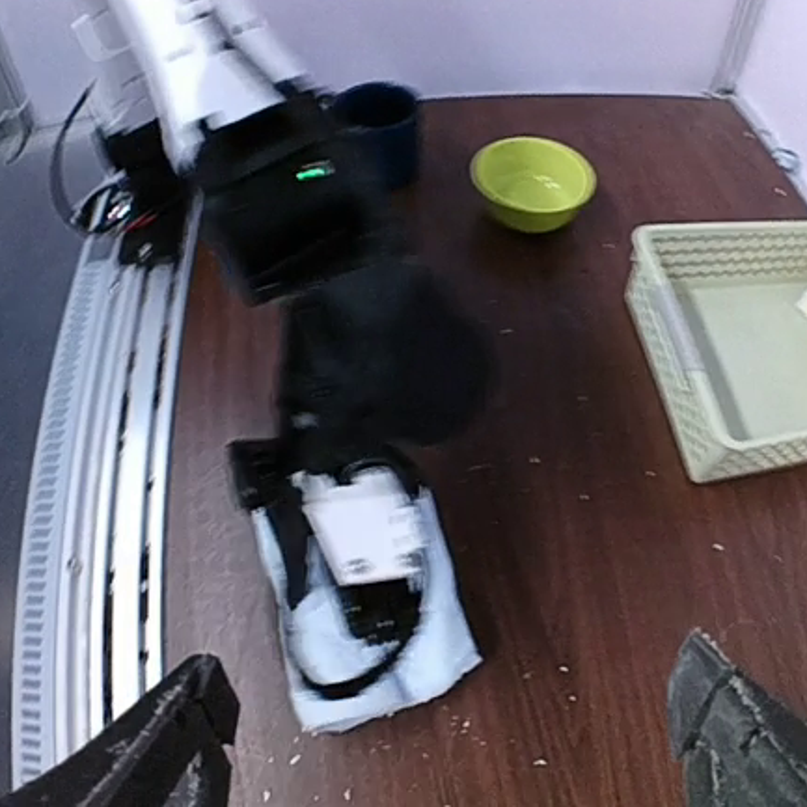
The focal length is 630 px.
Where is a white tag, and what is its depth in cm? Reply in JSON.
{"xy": [364, 522], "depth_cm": 29.8}
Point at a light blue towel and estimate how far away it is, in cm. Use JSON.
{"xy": [438, 656], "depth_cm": 37.6}
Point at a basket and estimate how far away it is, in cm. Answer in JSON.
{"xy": [757, 392], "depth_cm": 51.1}
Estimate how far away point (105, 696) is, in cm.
35.6
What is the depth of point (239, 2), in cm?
25.7
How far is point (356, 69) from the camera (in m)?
0.78
